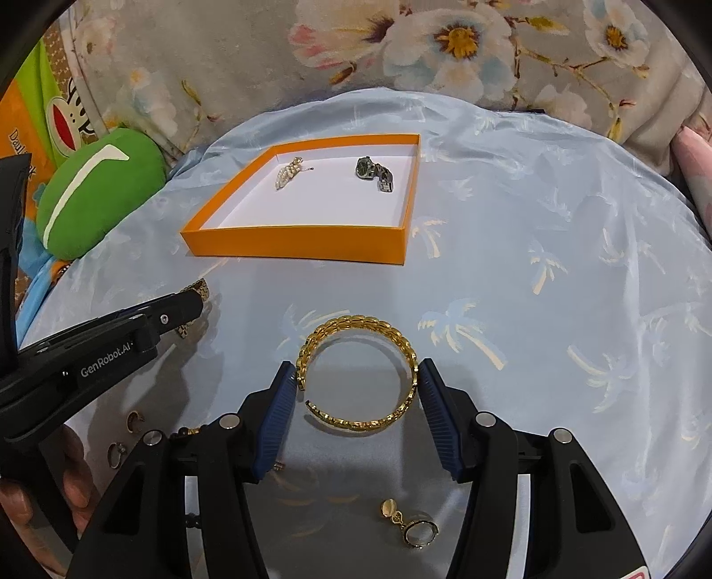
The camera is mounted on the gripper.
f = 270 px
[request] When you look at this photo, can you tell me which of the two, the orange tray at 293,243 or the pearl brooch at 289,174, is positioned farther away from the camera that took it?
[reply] The farther one is the pearl brooch.
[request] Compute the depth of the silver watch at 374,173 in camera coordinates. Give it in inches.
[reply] Its depth is about 10.9 in.
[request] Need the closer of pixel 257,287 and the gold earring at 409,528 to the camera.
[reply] That would be the gold earring at 409,528.
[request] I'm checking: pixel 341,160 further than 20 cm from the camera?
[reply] Yes.
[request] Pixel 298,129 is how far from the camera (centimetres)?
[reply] 36.1 cm.
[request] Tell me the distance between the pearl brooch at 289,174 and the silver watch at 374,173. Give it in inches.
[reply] Around 4.4 in, point to point.
